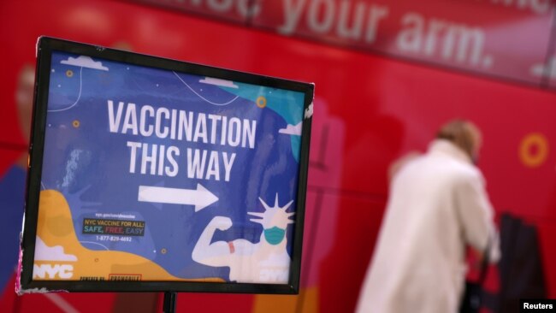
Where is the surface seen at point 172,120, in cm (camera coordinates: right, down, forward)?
(-16, -6, 109)

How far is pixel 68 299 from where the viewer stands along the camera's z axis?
243cm

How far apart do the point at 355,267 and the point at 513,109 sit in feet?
3.45

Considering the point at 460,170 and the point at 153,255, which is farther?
the point at 460,170

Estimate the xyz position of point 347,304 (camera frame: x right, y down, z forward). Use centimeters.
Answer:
(30, 64, 307)

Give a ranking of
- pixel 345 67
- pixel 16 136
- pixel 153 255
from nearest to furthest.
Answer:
pixel 153 255 → pixel 16 136 → pixel 345 67

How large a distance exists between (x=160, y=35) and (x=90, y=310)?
1.04m

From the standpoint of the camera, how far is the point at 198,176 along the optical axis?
1104 mm

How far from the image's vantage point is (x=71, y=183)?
102cm

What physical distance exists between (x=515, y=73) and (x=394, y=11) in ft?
2.21

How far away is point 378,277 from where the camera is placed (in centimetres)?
279

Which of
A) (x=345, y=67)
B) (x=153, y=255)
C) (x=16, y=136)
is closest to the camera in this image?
(x=153, y=255)

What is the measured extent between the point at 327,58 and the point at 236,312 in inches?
43.3

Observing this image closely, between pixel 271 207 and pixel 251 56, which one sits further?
pixel 251 56

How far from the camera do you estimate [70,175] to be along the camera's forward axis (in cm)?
102

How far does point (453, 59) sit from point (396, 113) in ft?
1.19

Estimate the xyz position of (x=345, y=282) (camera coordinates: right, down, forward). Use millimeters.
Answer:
(287, 538, 3033)

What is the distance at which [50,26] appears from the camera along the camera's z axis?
2.51 metres

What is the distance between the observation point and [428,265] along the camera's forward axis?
2668 millimetres

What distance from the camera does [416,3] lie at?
120 inches

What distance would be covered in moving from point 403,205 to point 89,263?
1.90m

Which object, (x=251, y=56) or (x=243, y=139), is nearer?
(x=243, y=139)

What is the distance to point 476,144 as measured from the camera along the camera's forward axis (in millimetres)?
2883
